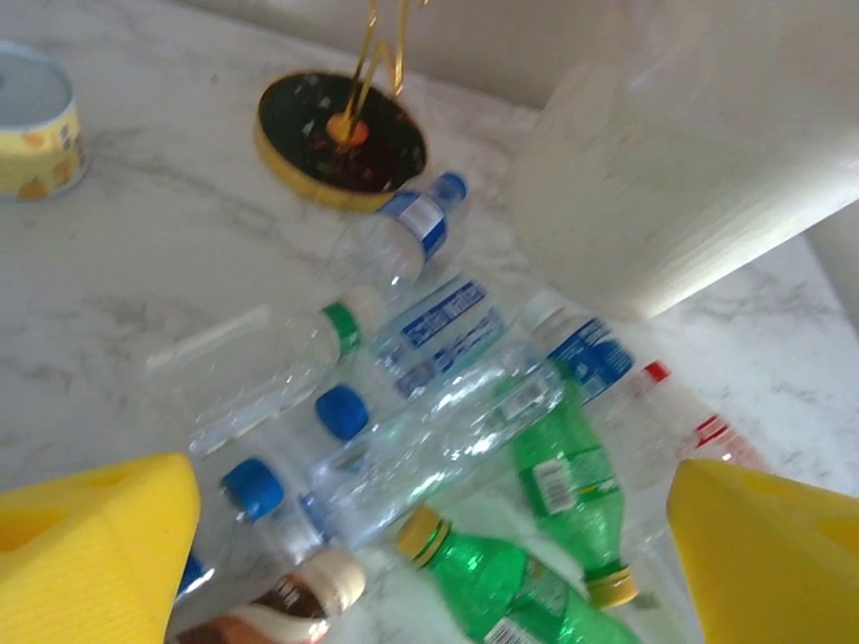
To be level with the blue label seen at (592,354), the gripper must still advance 25.6 cm.
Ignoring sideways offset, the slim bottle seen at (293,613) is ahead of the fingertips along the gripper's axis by 8.2 cm.
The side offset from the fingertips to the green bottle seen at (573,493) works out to 8.7 cm right.
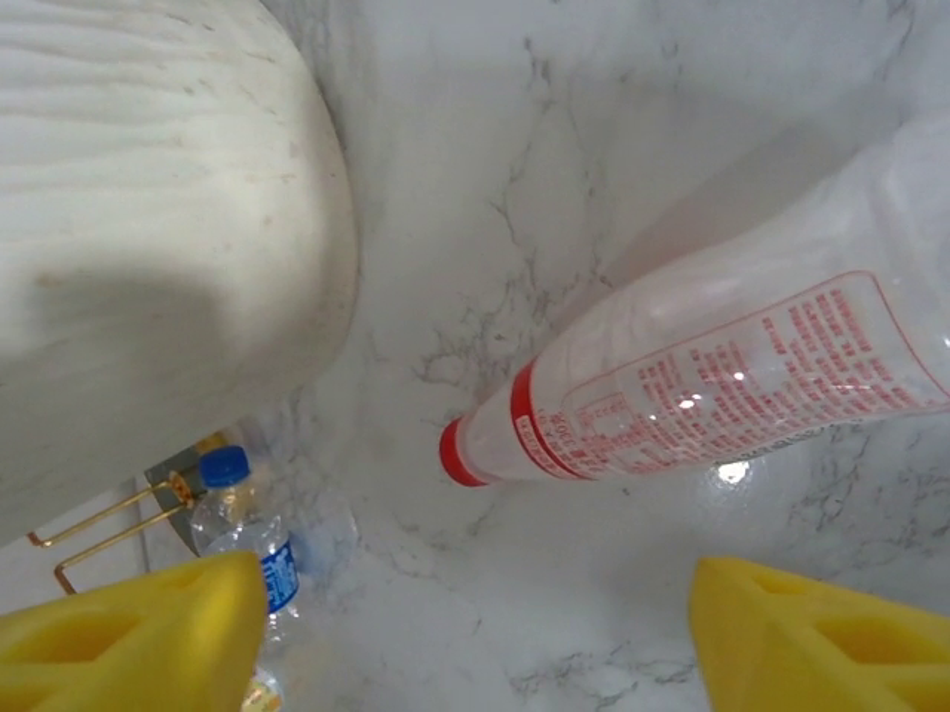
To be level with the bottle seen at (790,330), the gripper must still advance 3.3 cm.
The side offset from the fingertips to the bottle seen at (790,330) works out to 5.9 cm right.
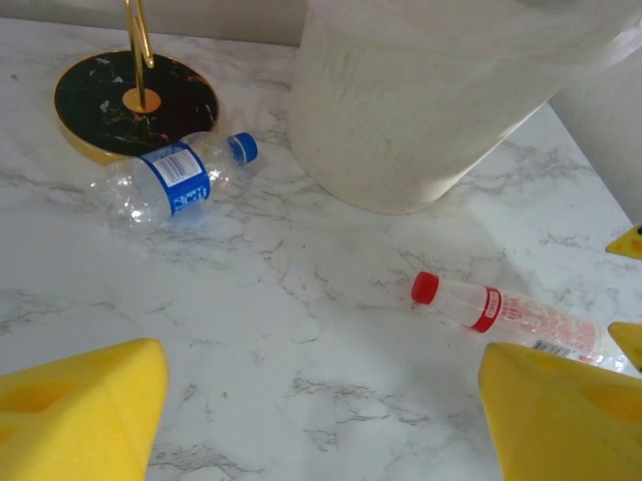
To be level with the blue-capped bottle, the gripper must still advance 22.1 cm.
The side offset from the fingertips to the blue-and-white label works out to 12.5 cm left.
